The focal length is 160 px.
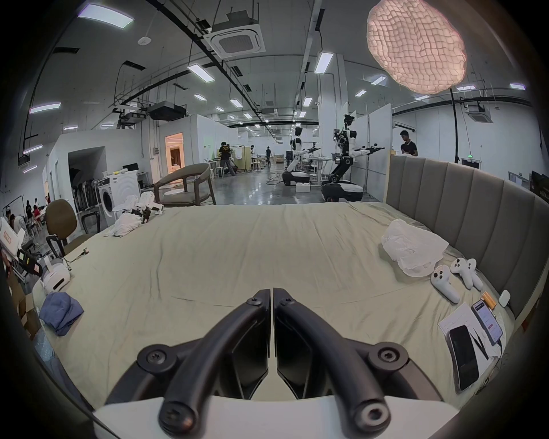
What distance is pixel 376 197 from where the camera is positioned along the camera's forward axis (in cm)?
269.3

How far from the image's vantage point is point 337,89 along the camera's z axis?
14.598 feet

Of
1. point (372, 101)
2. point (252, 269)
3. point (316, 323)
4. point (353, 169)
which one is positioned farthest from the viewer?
point (372, 101)

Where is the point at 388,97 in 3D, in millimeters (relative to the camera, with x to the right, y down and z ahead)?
(5435, -5853, 5035)

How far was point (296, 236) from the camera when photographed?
2.034 ft

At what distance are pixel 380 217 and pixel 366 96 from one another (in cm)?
827.2

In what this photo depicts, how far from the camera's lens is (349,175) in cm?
405.2

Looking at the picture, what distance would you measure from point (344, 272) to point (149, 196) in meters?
1.18

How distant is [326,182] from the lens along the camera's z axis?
2.67 metres

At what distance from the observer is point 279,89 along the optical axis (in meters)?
6.08

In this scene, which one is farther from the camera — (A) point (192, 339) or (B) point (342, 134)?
(B) point (342, 134)

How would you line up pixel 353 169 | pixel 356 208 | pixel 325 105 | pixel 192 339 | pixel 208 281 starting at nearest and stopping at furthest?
pixel 192 339
pixel 208 281
pixel 356 208
pixel 353 169
pixel 325 105

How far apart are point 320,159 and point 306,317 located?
13.194 ft

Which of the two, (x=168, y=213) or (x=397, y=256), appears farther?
(x=168, y=213)

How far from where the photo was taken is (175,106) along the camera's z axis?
4889mm

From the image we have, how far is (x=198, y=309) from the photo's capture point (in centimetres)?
30.4

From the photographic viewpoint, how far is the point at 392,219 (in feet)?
2.35

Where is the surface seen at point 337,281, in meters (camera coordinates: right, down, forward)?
(0.163, 0.161, 0.383)

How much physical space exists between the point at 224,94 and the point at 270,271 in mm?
8327

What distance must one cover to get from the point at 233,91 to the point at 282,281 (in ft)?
26.39

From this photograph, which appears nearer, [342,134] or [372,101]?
[342,134]

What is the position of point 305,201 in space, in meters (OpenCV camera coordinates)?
(0.543, -0.321, 2.855)

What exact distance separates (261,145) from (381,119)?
579.7 centimetres
